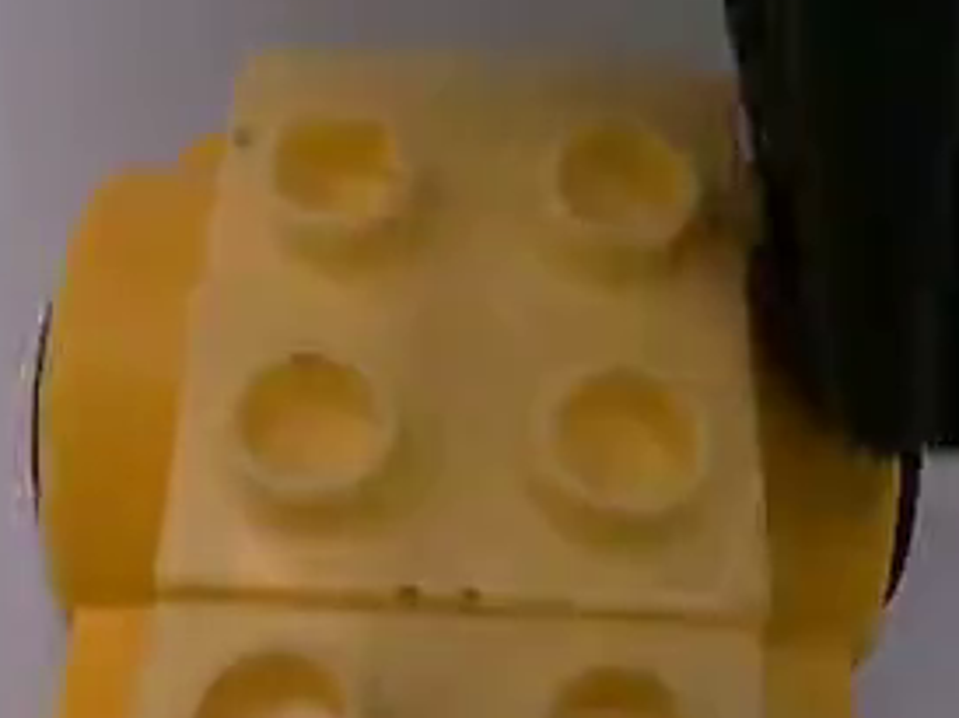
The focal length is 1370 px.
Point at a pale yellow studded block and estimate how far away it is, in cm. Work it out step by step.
Position in the image: (467, 380)
Edges: (191, 320), (750, 346)
Apparent size = sqrt((750 - 191)^2 + (346 - 320)^2) = 560 px
Physical size ≈ 3.1 cm
Depth = focal length * physical size / apparent size = 1370 * 3.1 / 560 = 7.6 cm
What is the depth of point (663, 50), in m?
0.144
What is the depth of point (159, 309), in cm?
8.6
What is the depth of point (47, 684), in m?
0.109
